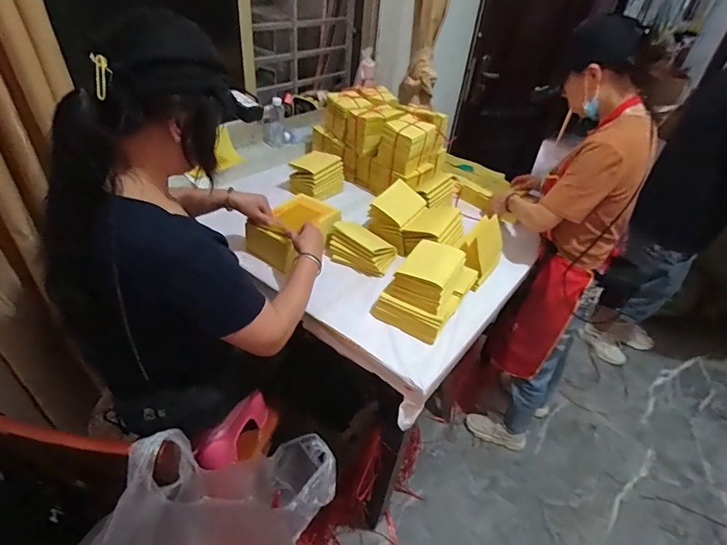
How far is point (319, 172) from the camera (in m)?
1.347
